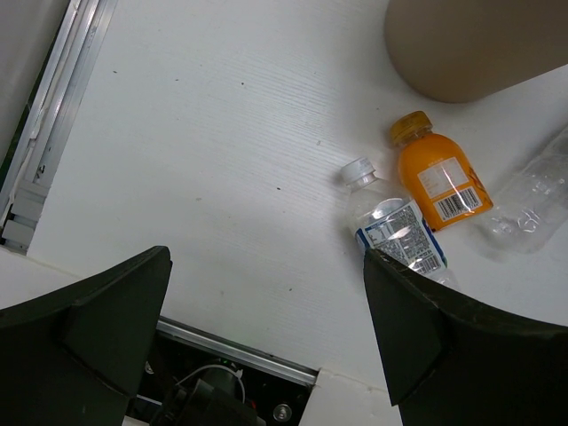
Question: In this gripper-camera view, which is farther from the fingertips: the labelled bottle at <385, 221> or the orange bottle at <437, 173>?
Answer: The orange bottle

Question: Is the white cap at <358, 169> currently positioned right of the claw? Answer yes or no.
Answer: Yes

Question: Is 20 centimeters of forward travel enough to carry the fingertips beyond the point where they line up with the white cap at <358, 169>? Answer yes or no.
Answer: Yes

